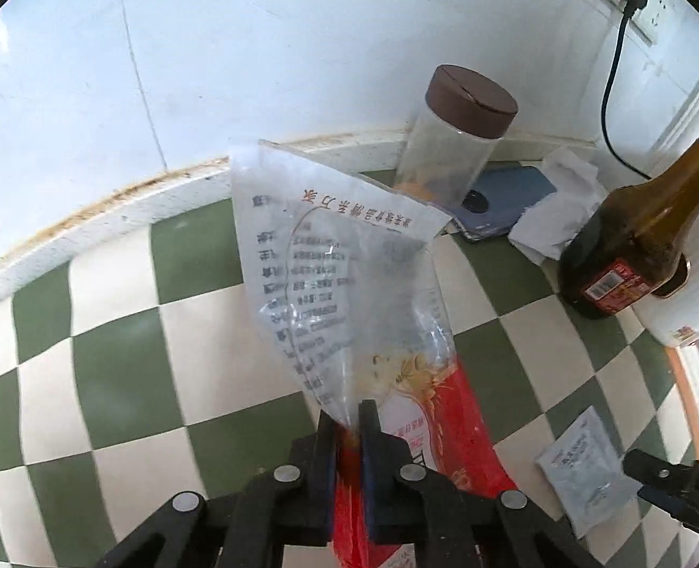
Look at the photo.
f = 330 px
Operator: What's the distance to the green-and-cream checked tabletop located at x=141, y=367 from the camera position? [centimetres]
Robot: Approximately 17.4 centimetres.
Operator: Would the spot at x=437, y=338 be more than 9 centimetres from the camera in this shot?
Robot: Yes.
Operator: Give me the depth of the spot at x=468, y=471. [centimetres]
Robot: Approximately 14.5 centimetres.
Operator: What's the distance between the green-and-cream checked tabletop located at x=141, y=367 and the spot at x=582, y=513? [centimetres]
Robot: Approximately 32.4 centimetres.
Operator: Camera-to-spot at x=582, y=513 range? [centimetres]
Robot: Approximately 14.3 centimetres.
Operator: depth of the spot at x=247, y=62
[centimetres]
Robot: Approximately 17.2 centimetres.
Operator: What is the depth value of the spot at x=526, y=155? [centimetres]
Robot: Approximately 32.5 centimetres.
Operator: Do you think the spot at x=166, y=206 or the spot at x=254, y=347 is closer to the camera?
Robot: The spot at x=254, y=347.
